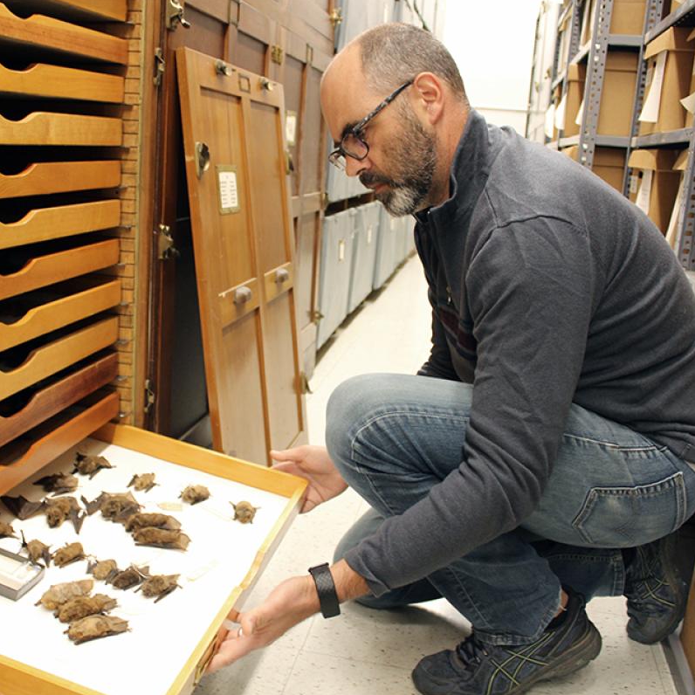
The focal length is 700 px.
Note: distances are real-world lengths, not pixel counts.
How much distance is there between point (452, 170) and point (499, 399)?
385 millimetres

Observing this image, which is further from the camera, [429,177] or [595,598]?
[595,598]

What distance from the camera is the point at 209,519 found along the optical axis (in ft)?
4.30

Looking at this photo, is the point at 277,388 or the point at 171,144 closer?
the point at 171,144

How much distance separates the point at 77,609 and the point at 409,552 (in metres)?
0.48

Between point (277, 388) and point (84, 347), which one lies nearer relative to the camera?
point (84, 347)

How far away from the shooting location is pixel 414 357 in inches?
141

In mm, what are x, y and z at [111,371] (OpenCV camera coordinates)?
(-496, 50, 1466)

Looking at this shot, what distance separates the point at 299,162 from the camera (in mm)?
2498

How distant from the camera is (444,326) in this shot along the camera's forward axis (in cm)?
135

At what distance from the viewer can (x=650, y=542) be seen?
1380mm

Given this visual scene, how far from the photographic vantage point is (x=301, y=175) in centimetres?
255

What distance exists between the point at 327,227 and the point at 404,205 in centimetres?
190

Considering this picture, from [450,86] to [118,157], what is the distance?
26.6 inches

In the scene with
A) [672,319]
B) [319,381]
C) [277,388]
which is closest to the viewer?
[672,319]

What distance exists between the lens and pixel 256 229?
181 cm

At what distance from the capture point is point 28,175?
3.65ft

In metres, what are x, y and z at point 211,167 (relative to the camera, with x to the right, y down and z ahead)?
(-0.30, -0.40, 1.54)

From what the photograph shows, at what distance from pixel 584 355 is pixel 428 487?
0.34 meters

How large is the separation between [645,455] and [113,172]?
3.60ft

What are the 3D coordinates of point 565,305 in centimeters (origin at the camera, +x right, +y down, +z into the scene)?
(30, -6, 95)

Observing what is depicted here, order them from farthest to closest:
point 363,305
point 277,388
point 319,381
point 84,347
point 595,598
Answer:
point 363,305
point 319,381
point 277,388
point 595,598
point 84,347

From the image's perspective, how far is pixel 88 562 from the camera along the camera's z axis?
3.76ft
